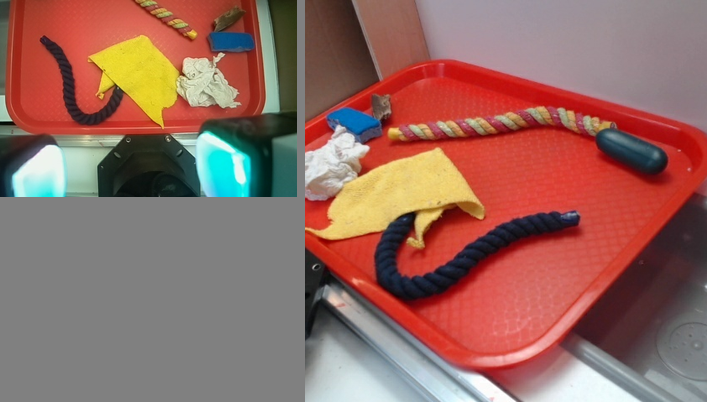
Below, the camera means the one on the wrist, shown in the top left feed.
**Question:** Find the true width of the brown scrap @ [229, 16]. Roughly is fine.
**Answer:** 23 mm

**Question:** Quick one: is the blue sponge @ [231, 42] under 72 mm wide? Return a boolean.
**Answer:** true

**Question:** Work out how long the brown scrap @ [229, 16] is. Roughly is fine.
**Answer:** 50 mm

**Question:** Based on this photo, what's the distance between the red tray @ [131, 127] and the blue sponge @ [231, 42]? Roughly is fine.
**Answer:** 206 mm

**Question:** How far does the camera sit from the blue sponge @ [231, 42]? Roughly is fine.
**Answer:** 285 mm

